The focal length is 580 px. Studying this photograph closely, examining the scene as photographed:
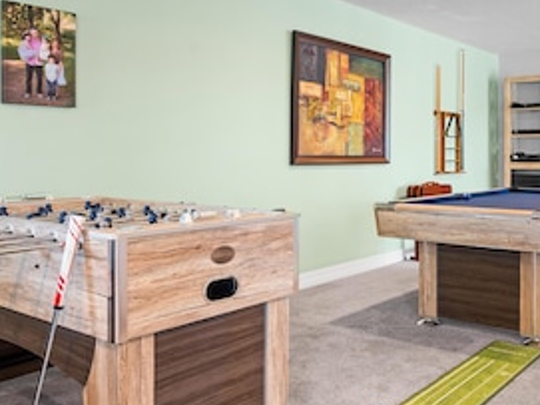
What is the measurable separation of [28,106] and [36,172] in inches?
13.5

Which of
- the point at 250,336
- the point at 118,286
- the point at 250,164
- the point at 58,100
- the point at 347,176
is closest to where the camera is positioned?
the point at 118,286

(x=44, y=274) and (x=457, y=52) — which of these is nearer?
(x=44, y=274)

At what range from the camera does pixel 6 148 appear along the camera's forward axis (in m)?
3.23

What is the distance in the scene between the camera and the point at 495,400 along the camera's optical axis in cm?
242

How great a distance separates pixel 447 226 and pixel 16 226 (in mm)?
2161

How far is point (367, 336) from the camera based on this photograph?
3389mm

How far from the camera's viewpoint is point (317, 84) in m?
4.77

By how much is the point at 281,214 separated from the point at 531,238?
1.52m

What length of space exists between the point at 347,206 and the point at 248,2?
6.31 ft

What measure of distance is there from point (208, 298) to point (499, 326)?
209 cm

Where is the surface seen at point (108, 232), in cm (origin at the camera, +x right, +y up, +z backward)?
(-44, -8, -176)

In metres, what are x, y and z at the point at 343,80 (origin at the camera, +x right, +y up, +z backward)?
(0.66, 1.07, -5.00)

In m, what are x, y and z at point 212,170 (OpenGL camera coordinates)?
(-0.36, 0.23, -4.09)

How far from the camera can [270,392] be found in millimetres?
2205

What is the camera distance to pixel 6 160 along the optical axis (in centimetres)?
323

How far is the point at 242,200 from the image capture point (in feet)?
14.0

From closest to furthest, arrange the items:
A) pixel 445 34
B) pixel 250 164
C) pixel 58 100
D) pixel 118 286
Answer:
pixel 118 286 < pixel 58 100 < pixel 250 164 < pixel 445 34

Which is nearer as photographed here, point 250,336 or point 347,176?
point 250,336

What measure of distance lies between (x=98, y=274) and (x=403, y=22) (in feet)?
15.7

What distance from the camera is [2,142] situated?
3210mm

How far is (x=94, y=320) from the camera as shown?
5.90 feet

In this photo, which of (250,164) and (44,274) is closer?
(44,274)
